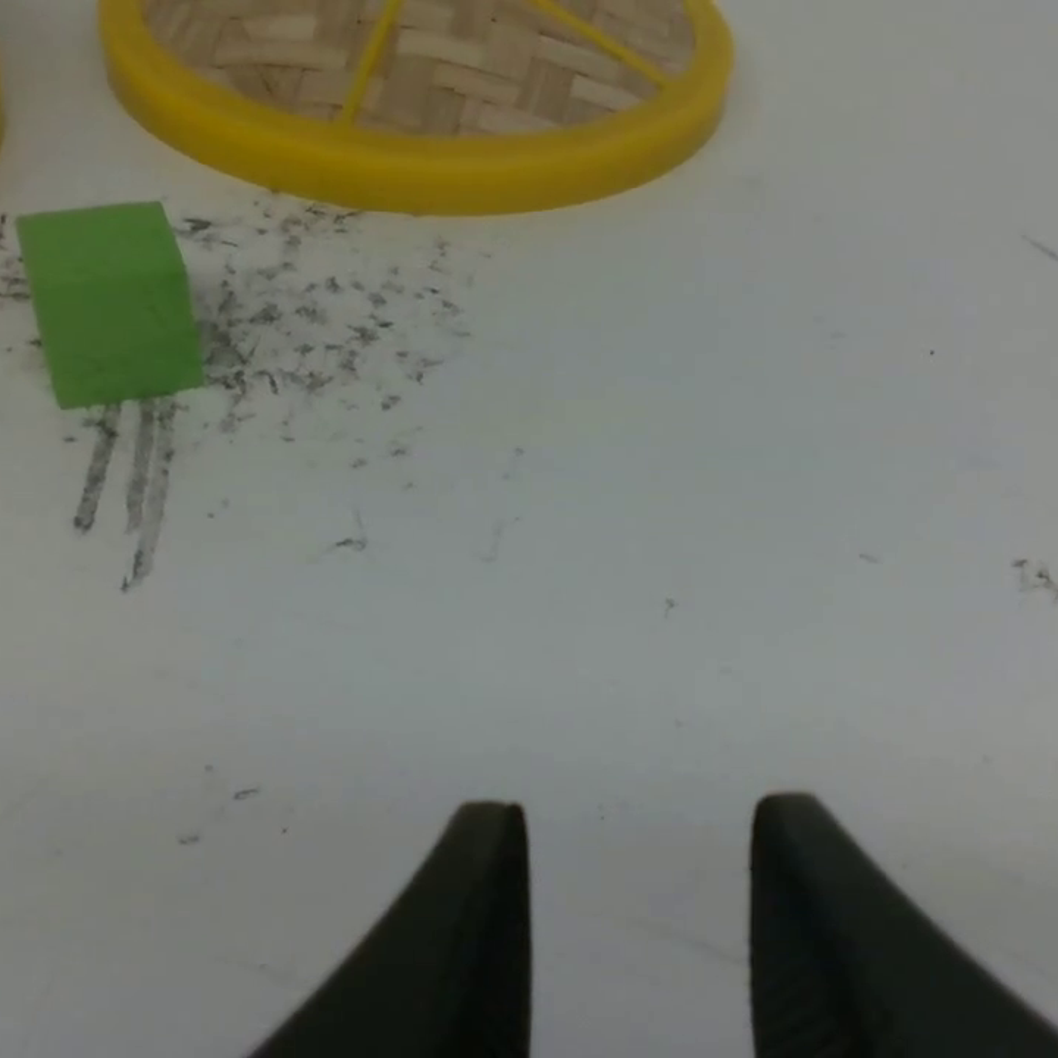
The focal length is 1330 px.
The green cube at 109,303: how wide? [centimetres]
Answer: Close to 3.4 centimetres.
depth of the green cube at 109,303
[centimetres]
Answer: Around 29.9 centimetres.
